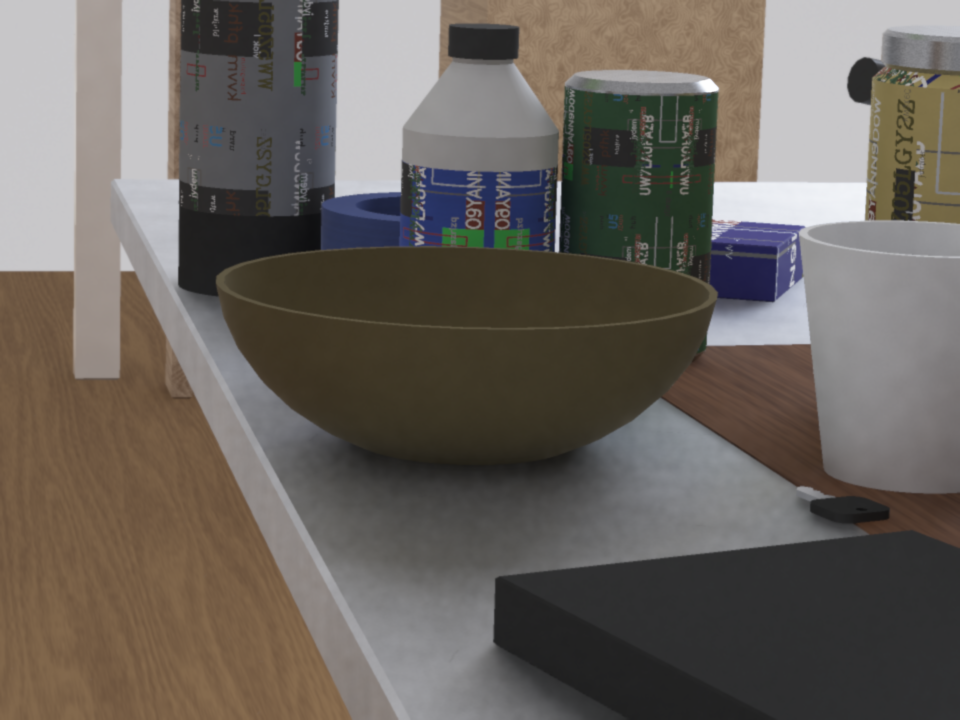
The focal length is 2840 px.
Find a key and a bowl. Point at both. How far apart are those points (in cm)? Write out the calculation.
Key: pixel (843, 507), depth ≈ 96.3 cm
Bowl: pixel (465, 369), depth ≈ 97.1 cm
Gap in the image plane ≈ 13.7 cm
Depth gap = 97.1 − 96.3 = 0.8 cm
Distance = √(gap in the image plane² + depth gap²) = √(13.7² + 0.8²) = 13.7 cm
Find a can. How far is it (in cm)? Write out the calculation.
Position in the image: (640, 169)
Edge pixels: (562, 172), (713, 179)
Size in the image = √((713 − 562)² + (179 − 172)²) = 151 px
True size ≈ 6.4 cm
Depth = focal length × true size ÷ size in the image = 2840 × 6.4 ÷ 151 = 120.4 cm
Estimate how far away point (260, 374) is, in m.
1.031
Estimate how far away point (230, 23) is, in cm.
133.8
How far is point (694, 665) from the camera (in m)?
0.722
